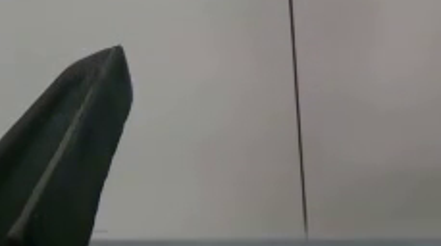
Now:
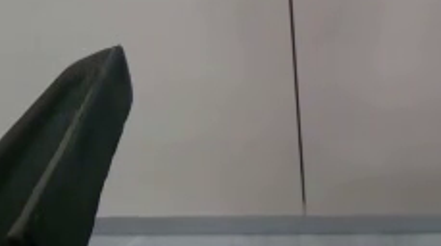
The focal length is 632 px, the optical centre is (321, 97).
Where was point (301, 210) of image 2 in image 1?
[303, 231]
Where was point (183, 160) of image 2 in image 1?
[191, 188]
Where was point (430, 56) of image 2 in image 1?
[426, 94]
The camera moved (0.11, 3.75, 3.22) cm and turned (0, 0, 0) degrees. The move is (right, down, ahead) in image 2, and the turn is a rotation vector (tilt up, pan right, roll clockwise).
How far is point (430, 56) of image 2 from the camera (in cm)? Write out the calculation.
Match in image 1: (426, 94)
Lens distortion: small
With the camera's turn undone = (426, 94) rotated by (0, 0, 0) degrees = (426, 94)
Shift in y = 94 - 56 = 38 px
Pixels from centre = 94 - 97 = -3 px
Depth = (focal length · move down - pixels from centre · move ahead) / shift = (632 · 3.75 - (-3) · 3.22) / 38 = (2370 - (-9.66)) / 38 = 2379.66 / 38 = 62.6 cm
